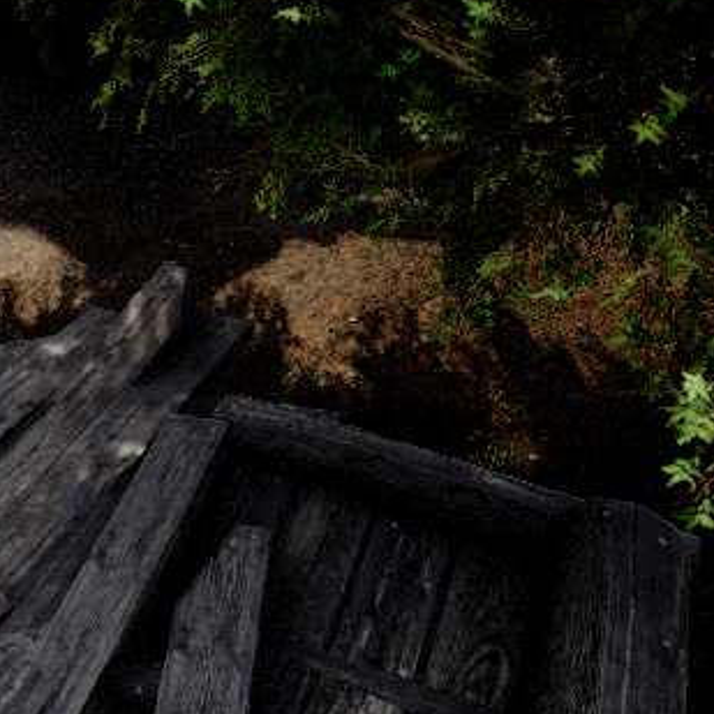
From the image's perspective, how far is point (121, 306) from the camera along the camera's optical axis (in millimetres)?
10739

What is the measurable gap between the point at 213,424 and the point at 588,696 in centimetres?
215

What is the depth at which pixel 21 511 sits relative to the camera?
3.94 meters

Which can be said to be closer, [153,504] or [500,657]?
[500,657]

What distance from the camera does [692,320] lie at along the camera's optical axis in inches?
365

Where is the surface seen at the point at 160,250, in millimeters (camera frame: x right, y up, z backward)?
(-3239, 1717, -11714)

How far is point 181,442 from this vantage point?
12.7 ft

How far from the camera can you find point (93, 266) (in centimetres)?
1158

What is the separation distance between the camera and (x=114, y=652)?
307cm

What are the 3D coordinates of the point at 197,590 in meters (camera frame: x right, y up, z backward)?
(-0.73, -1.05, -3.22)

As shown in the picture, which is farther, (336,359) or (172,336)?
(336,359)

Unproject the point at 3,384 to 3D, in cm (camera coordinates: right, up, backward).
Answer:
(-254, -20, -500)

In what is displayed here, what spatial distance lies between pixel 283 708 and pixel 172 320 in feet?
9.26

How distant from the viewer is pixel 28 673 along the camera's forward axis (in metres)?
3.05

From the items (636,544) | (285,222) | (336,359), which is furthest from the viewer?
(285,222)

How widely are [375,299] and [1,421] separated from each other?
6.29 m

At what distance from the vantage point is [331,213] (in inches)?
467

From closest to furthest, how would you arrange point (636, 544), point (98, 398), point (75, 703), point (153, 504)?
point (75, 703) < point (636, 544) < point (153, 504) < point (98, 398)

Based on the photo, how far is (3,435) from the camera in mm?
4516

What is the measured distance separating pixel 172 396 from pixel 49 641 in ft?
6.21

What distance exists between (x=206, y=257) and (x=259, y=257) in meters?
0.88

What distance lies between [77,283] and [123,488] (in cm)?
817

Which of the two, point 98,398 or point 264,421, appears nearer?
point 264,421
